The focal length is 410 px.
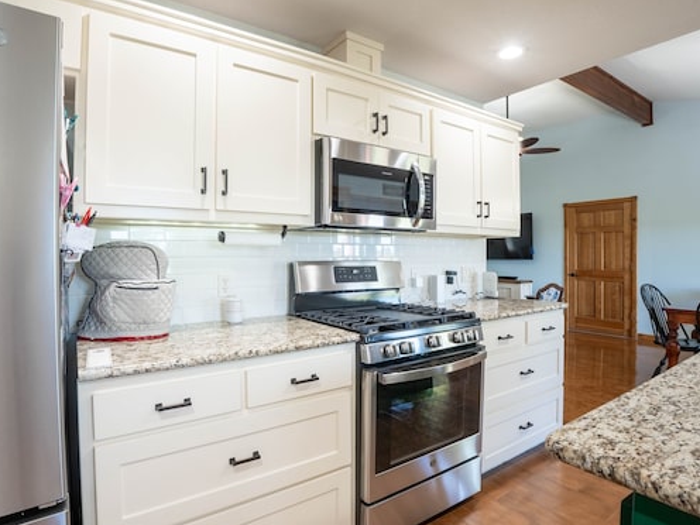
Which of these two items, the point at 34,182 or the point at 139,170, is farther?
the point at 139,170

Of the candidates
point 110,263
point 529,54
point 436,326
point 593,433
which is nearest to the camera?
point 593,433

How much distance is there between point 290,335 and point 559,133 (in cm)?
661

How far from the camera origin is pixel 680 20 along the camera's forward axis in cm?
220

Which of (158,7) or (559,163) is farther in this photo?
(559,163)

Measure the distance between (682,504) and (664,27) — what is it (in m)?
2.56

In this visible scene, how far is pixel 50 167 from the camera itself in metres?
0.92

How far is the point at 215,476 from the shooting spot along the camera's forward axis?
137 cm

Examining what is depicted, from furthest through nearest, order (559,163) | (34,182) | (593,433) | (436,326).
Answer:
(559,163) → (436,326) → (34,182) → (593,433)

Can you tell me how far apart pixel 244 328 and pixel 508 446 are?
1713mm

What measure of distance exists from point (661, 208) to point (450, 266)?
438 centimetres

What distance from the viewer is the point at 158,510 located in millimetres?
1261

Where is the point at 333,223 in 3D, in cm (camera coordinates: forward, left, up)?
(200, 9, 19)

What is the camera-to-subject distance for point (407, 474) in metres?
1.82

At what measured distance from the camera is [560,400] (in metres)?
2.90

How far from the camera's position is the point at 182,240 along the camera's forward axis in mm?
1882

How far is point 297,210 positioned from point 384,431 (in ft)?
3.47

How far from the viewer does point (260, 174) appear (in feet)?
6.03

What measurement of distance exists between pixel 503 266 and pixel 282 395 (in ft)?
22.6

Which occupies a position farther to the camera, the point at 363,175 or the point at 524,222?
the point at 524,222

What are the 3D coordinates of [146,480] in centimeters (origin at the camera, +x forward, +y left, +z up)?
(124, 64, -68)

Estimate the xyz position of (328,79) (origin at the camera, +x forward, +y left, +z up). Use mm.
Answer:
(2046, 116, 912)

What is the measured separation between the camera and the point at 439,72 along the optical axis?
9.09 feet
